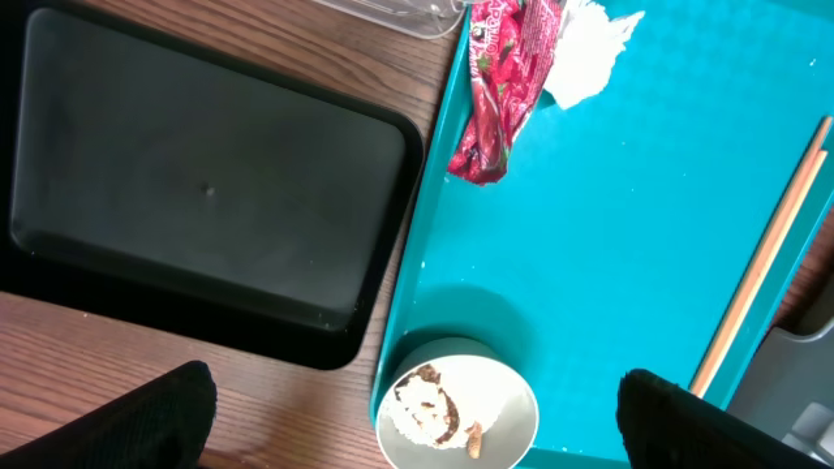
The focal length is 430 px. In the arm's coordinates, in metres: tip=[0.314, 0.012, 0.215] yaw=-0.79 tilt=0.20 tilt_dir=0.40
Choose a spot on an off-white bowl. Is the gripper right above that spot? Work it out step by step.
Off-white bowl: pixel (511, 435)
Where the gripper would land: (394, 202)
Offset right in the picture: about 0.093 m
Offset up in the picture: about -0.186 m
Picture right, in the arm's axes = (cos(yaw), sin(yaw)) = (cos(-0.79), sin(-0.79)) = (0.704, -0.710)
Picture up, in the arm's axes = (-sin(yaw), cos(yaw)) = (0.710, 0.704)
Move = offset right * picture right + offset up * picture up = 0.093 * (0.704, -0.710) + (-0.186) * (0.710, 0.704) = (-0.067, -0.197) m
Target = tip + move = (0.314, 0.012) + (-0.067, -0.197) = (0.247, -0.185) m
Distance to move = sqrt((-0.067)^2 + (-0.197)^2) = 0.208 m
Lined up (within 0.02 m)? 0.208 >= 0.02, so no
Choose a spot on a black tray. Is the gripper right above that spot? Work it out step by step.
Black tray: pixel (210, 181)
Where the gripper would land: (394, 202)
Offset right in the picture: about -0.129 m
Offset up in the picture: about 0.015 m
Picture right, in the arm's axes = (cos(yaw), sin(yaw)) = (cos(-0.79), sin(-0.79)) = (0.704, -0.710)
Picture up, in the arm's axes = (-sin(yaw), cos(yaw)) = (0.710, 0.704)
Move = offset right * picture right + offset up * picture up = -0.129 * (0.704, -0.710) + 0.015 * (0.710, 0.704) = (-0.080, 0.102) m
Target = tip + move = (0.314, 0.012) + (-0.080, 0.102) = (0.234, 0.114) m
Distance to move = sqrt((-0.080)^2 + 0.102^2) = 0.130 m
Lined up (within 0.02 m)? 0.130 >= 0.02, so no
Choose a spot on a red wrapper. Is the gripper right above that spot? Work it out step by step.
Red wrapper: pixel (514, 28)
Where the gripper would land: (394, 202)
Offset right in the picture: about 0.072 m
Offset up in the picture: about 0.113 m
Picture right, in the arm's axes = (cos(yaw), sin(yaw)) = (cos(-0.79), sin(-0.79)) = (0.704, -0.710)
Picture up, in the arm's axes = (-sin(yaw), cos(yaw)) = (0.710, 0.704)
Move = offset right * picture right + offset up * picture up = 0.072 * (0.704, -0.710) + 0.113 * (0.710, 0.704) = (0.131, 0.028) m
Target = tip + move = (0.314, 0.012) + (0.131, 0.028) = (0.445, 0.040) m
Distance to move = sqrt(0.131^2 + 0.028^2) = 0.134 m
Lined up (within 0.02 m)? 0.134 >= 0.02, so no
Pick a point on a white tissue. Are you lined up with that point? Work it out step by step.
White tissue: pixel (594, 37)
Where the gripper would land: (394, 202)
Offset right in the picture: about 0.120 m
Offset up in the picture: about 0.108 m
Picture right, in the arm's axes = (cos(yaw), sin(yaw)) = (cos(-0.79), sin(-0.79)) = (0.704, -0.710)
Picture up, in the arm's axes = (-sin(yaw), cos(yaw)) = (0.710, 0.704)
Move = offset right * picture right + offset up * picture up = 0.120 * (0.704, -0.710) + 0.108 * (0.710, 0.704) = (0.161, -0.009) m
Target = tip + move = (0.314, 0.012) + (0.161, -0.009) = (0.475, 0.003) m
Distance to move = sqrt(0.161^2 + (-0.009)^2) = 0.161 m
Lined up (within 0.02 m)? 0.161 >= 0.02, so no
